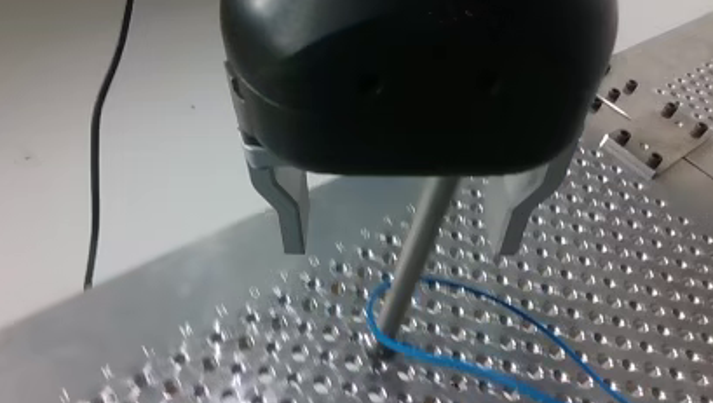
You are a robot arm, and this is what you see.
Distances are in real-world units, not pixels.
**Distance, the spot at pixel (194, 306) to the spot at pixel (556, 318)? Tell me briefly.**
Approximately 20.9 centimetres.

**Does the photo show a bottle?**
No.

